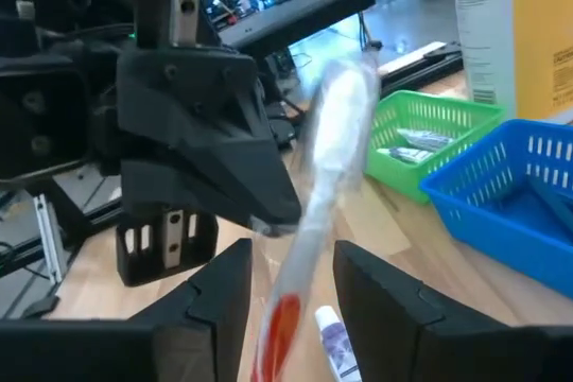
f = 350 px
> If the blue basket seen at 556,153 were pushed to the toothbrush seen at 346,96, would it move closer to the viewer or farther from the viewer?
closer
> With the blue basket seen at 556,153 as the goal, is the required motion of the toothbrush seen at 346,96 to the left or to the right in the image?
right
